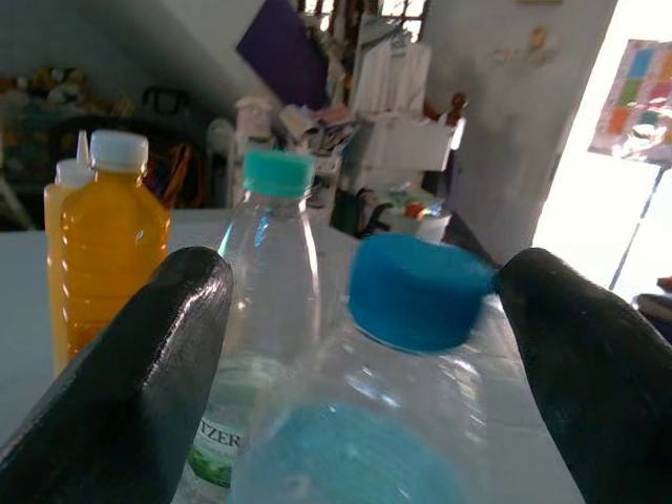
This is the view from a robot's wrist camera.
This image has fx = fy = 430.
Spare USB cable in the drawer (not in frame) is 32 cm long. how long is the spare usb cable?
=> The spare USB cable is 32 cm long.
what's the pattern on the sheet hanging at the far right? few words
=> multicoloured grid of blocks
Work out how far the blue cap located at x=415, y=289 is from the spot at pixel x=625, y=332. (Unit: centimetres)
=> 4
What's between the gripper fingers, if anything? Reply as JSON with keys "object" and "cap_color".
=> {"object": "clear bottle", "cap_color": "blue"}
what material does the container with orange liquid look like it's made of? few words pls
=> clear plastic
